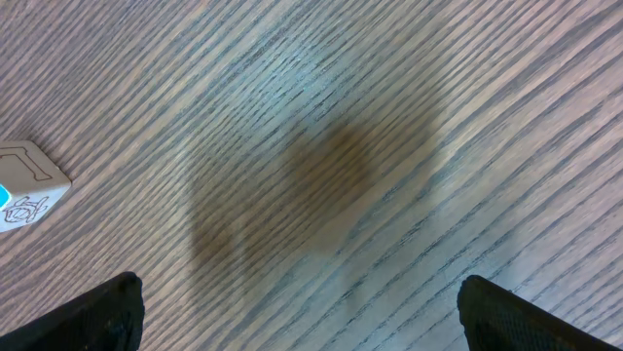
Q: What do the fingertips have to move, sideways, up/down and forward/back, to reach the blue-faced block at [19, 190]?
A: 5.0 inches to the left, then 0.3 inches up, then 1.9 inches forward
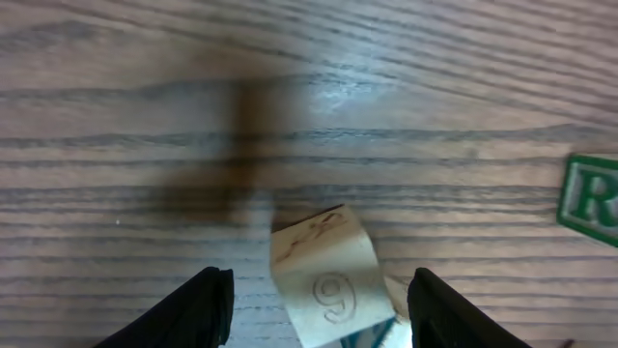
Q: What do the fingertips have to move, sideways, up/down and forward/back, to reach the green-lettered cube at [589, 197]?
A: 4.1 inches to the right, then 0.6 inches up, then 1.1 inches forward
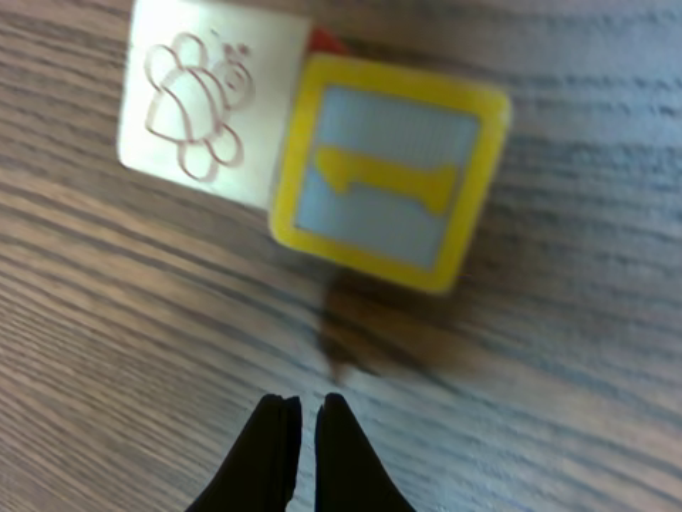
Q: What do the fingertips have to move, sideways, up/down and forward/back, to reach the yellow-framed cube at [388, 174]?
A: 0.6 inches to the right, then 2.1 inches up, then 0.2 inches back
